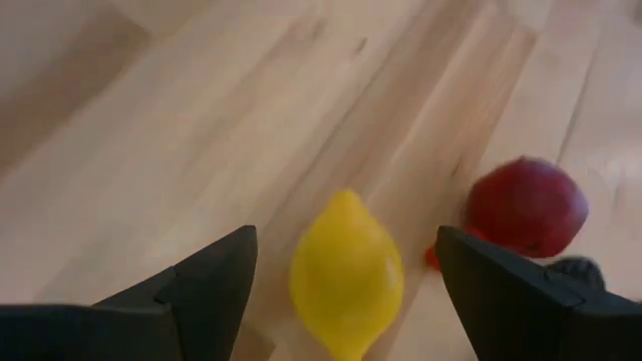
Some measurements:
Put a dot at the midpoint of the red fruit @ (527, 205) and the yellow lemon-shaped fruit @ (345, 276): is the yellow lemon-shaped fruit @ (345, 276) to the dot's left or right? left
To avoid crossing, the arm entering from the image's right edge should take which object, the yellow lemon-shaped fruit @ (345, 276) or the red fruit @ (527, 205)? the red fruit
